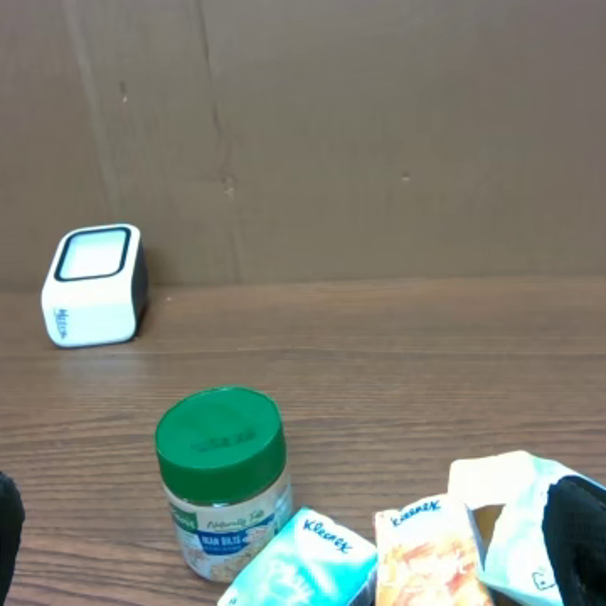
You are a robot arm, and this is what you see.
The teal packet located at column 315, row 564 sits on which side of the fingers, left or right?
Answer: right
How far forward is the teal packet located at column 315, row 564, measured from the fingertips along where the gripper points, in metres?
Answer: 0.114 metres
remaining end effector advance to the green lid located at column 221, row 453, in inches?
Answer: 5.2 inches
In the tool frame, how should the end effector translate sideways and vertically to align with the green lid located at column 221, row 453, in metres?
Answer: 0.031 metres left, 0.101 metres down
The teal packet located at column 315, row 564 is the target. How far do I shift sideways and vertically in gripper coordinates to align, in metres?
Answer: 0.013 metres right, 0.153 metres down
